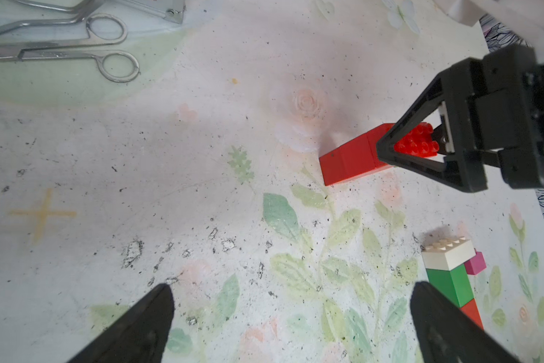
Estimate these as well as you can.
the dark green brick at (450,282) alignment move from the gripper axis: right by 18 centimeters, down by 17 centimeters
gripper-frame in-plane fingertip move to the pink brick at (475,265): right by 23 centimeters, down by 17 centimeters
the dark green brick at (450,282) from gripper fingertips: 28 centimeters
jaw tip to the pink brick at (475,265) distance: 33 centimeters
